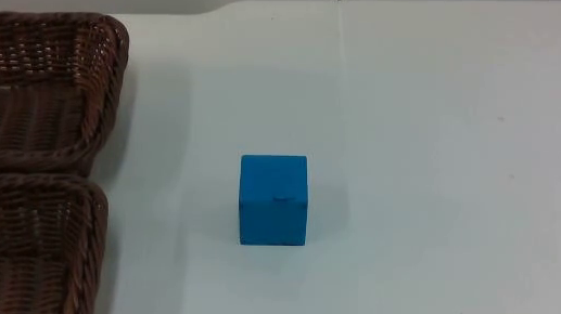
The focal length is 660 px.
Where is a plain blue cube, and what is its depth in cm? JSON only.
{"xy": [271, 180], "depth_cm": 47.5}
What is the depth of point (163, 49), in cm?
66.6
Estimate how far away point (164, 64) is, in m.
0.65
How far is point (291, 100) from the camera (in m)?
0.61
